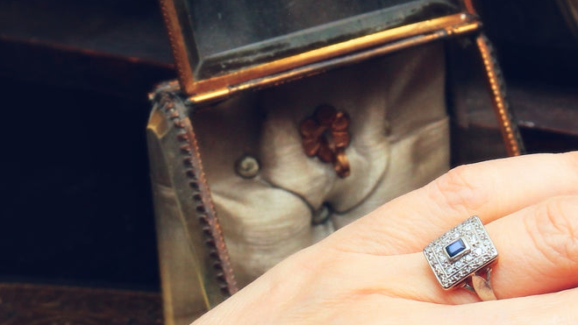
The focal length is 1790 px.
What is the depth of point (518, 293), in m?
0.341
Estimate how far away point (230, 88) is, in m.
0.396
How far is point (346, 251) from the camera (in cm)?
35.4
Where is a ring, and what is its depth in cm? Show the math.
Position in the image: (464, 257)
Edge pixels: (452, 227), (480, 299)
Apparent size = √((480 − 452)² + (299 − 227)²) = 77 px
Physical size ≈ 1.5 cm
Depth = focal length × physical size ÷ apparent size = 1790 × 1.5 ÷ 77 = 34.9 cm
